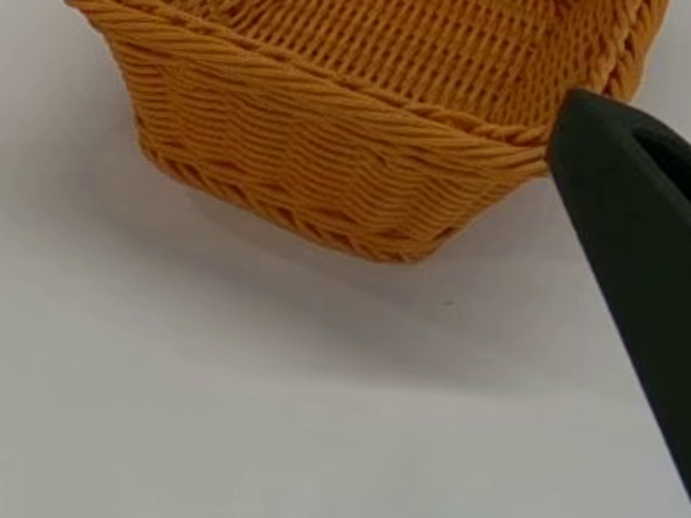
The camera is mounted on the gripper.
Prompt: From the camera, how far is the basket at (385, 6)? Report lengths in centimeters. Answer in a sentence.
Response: The basket at (385, 6) lies at roughly 53.7cm from the camera.

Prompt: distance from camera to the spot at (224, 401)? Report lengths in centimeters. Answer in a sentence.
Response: The spot at (224, 401) lies at roughly 34.0cm from the camera.

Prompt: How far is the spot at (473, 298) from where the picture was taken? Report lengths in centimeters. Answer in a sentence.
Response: From the lens, the spot at (473, 298) is about 40.1cm away.

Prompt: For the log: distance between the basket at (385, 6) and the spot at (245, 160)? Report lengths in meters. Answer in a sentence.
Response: The estimated distance from the spot at (245, 160) to the basket at (385, 6) is 0.171m.

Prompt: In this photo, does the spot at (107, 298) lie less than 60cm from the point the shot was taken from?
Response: yes

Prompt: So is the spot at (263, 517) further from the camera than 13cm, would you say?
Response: yes

